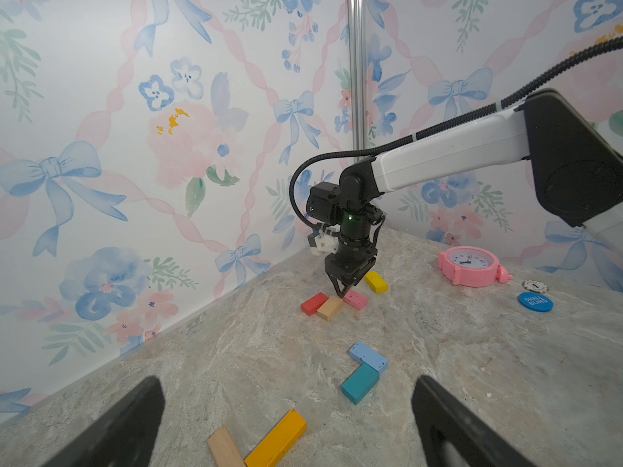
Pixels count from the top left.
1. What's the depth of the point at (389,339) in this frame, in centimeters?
around 50.1 centimeters
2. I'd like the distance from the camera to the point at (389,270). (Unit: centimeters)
around 68.8 centimeters
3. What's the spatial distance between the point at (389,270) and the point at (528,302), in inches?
around 10.6 inches
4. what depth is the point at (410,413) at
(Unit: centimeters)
around 38.5 centimeters
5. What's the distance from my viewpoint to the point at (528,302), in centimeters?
around 54.0 centimeters
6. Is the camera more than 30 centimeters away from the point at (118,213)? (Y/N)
Y
